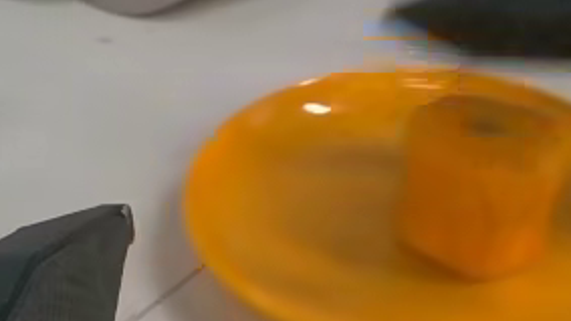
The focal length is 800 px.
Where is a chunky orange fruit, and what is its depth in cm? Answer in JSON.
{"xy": [483, 184], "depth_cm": 27.3}
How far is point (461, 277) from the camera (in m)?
0.29
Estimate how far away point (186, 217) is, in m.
0.30
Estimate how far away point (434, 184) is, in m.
0.28
